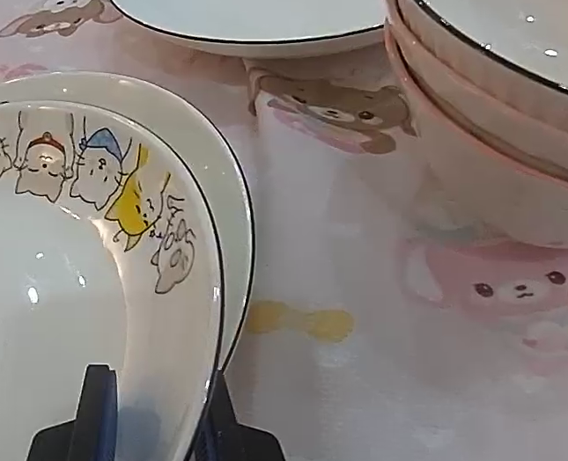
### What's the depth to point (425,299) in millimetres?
170 mm

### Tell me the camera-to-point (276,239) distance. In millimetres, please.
182 mm

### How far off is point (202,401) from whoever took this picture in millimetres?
101 mm

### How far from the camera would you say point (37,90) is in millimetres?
197 mm

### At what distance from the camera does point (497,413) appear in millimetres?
148 mm

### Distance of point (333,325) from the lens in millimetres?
163 mm

